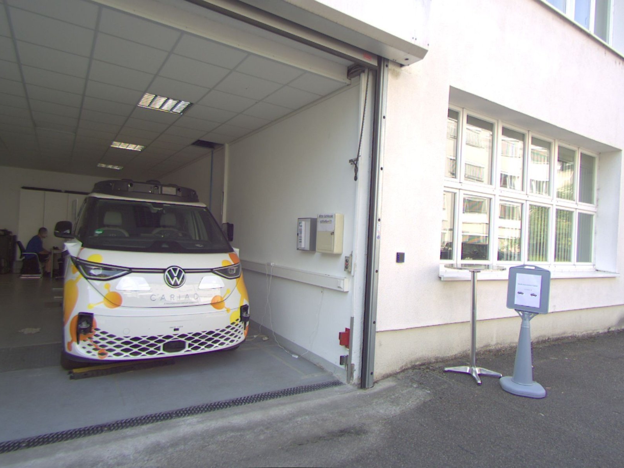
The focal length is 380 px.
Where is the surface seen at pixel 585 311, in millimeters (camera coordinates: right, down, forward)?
(4628, 1265, 6750)

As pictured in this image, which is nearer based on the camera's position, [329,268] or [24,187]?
[329,268]

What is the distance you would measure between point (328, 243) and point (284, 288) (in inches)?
51.1

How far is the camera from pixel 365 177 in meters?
3.98

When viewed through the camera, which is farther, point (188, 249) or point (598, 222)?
point (598, 222)

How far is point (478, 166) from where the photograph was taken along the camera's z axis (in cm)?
842

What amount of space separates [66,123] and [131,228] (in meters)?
3.50

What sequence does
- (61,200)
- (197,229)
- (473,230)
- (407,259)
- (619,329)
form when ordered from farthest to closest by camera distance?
(61,200)
(473,230)
(619,329)
(197,229)
(407,259)

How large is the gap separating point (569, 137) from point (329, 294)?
5.19 meters

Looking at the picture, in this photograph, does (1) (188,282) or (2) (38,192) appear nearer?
(1) (188,282)

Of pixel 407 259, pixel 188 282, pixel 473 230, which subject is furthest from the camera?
pixel 473 230

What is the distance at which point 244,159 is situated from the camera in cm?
634

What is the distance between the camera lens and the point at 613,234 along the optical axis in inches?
285

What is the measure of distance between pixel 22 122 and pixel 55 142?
162 cm

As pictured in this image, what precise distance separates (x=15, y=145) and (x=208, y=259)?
262 inches

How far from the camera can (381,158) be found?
396cm

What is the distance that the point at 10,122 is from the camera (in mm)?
6066

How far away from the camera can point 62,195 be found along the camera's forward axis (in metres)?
11.4

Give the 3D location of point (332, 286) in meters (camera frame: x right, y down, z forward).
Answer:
(0.21, 0.54, 4.14)

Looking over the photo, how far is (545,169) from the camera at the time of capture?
6528mm

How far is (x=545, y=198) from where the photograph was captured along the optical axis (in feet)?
21.2

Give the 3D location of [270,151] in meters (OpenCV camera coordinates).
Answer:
(-0.62, -1.16, 5.59)

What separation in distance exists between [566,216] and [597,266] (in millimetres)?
1231
